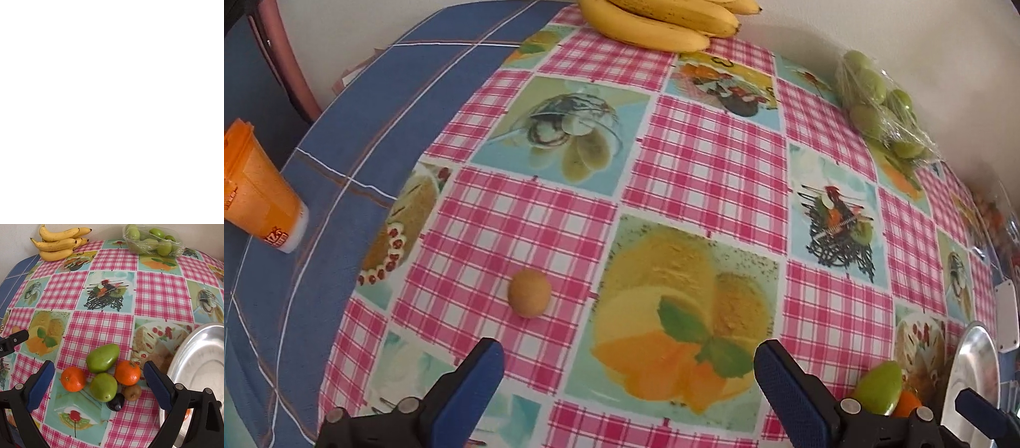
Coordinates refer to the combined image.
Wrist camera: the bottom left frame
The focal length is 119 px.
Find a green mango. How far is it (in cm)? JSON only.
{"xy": [103, 357], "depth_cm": 16.4}
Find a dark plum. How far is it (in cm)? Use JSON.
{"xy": [116, 404], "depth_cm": 14.0}
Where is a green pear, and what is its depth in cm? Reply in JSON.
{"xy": [103, 387], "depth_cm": 13.3}
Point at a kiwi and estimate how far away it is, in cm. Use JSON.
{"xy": [131, 392], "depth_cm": 14.3}
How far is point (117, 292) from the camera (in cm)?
24.4
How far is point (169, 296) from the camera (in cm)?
21.0
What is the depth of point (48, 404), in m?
0.18
